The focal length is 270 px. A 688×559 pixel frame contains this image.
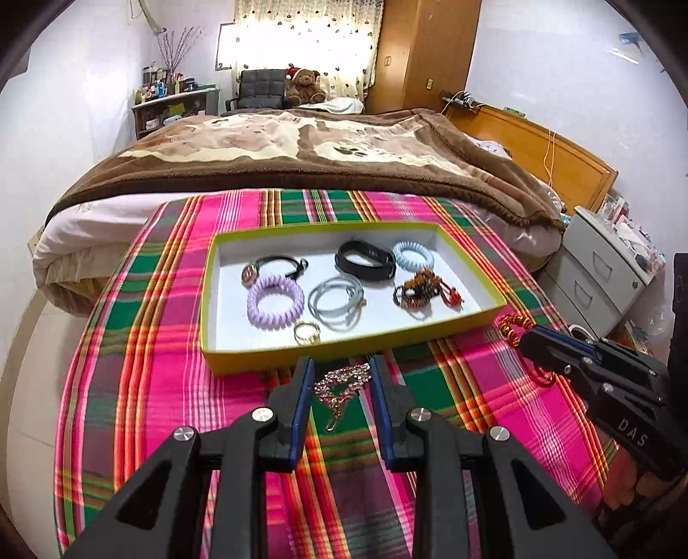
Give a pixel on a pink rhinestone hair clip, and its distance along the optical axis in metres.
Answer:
(341,383), 0.127 metres

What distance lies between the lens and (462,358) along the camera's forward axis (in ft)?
0.724

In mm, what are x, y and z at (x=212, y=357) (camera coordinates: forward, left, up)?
(160, 86, -41)

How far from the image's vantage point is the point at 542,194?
2.441ft

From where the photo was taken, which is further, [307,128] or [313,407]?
[307,128]

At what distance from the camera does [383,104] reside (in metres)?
1.796

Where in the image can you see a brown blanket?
(301, 151)

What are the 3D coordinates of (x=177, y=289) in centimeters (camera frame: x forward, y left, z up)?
(23.3, 16.5, 0.7)

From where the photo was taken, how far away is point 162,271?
0.246m

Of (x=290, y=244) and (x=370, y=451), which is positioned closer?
(x=370, y=451)

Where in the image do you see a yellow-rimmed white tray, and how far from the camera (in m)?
(357, 346), 0.195 m

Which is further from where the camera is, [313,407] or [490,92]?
[490,92]

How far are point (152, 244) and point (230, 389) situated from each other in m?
0.235

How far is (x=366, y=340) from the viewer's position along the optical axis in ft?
0.624

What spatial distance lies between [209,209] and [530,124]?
5.603 ft

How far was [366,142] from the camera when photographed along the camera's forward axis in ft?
3.327

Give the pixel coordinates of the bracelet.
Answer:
(507, 323)

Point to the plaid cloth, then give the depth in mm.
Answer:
(142, 344), 181 mm

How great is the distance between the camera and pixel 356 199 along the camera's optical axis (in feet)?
1.340

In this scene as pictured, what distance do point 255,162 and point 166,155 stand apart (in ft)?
1.196

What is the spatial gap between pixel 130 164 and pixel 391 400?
2.709 ft

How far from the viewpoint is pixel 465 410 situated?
184mm
